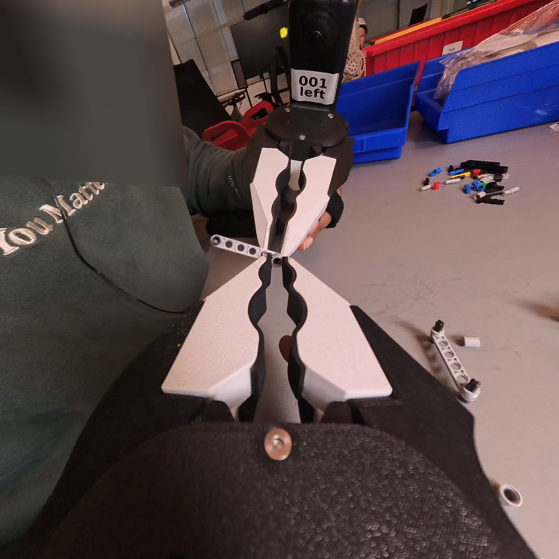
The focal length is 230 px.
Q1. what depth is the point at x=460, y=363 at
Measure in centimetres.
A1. The distance between the lens and the point at x=460, y=363 is 14.7 cm.

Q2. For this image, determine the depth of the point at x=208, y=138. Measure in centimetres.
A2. The z-distance from the camera to the point at x=208, y=138 is 87.4 cm.

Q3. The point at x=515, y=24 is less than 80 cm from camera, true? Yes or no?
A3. Yes

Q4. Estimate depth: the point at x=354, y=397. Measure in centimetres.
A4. The camera sees the point at x=354, y=397 at a depth of 6.3 cm.

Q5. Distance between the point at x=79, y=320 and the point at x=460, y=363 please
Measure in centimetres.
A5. Measured in 3D, the distance from the point at x=79, y=320 to the point at x=460, y=363 is 26.7 cm.

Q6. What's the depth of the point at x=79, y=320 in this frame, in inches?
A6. From the viewpoint of this photo, the point at x=79, y=320 is 6.9 in away.

